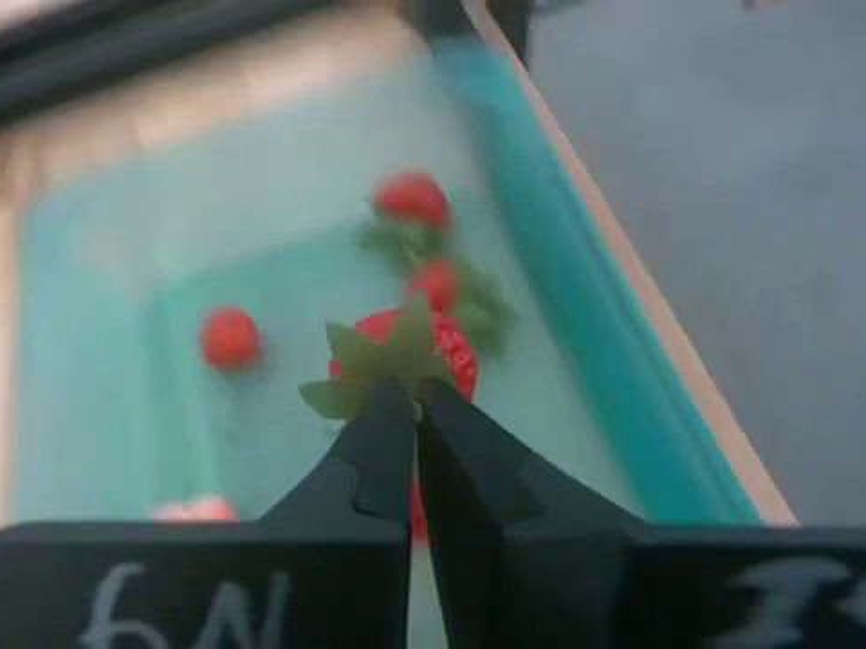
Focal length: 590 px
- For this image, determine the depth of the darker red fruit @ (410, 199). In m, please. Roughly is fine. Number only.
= 0.24
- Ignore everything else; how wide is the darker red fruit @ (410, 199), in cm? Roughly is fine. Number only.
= 2
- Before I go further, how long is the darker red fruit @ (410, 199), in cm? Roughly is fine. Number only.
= 3
